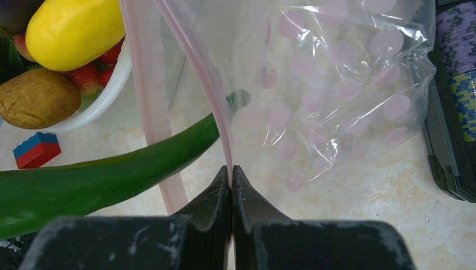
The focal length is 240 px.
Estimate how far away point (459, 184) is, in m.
0.234
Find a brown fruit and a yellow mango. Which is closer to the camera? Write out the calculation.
Brown fruit: pixel (40, 97), depth ≈ 22.0 cm
Yellow mango: pixel (74, 29), depth ≈ 19.5 cm
Comparison: 19.5 < 22.0
Closer: yellow mango
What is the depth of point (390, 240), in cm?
3.2
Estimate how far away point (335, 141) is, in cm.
30.8
